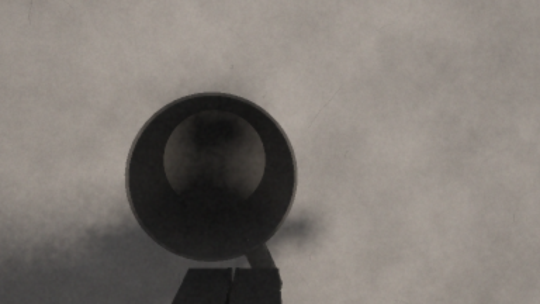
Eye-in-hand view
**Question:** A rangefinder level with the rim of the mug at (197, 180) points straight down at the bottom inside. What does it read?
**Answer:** 7.9 centimeters

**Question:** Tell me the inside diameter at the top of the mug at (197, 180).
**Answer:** 7.1 centimeters

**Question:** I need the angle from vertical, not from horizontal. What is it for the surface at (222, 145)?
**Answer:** 90 degrees

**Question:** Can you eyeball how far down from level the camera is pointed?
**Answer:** 81 degrees

